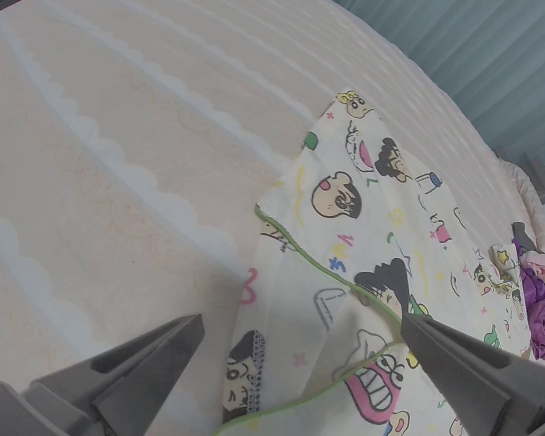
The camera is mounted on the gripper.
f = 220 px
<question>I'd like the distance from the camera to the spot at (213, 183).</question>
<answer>About 13.2 cm.</answer>
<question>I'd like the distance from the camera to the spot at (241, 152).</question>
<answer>About 14.9 cm.</answer>
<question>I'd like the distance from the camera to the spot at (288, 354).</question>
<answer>About 10.0 cm.</answer>
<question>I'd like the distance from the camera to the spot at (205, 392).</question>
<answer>About 8.3 cm.</answer>
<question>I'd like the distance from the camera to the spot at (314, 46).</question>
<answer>About 29.4 cm.</answer>
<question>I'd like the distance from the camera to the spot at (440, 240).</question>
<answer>About 19.4 cm.</answer>
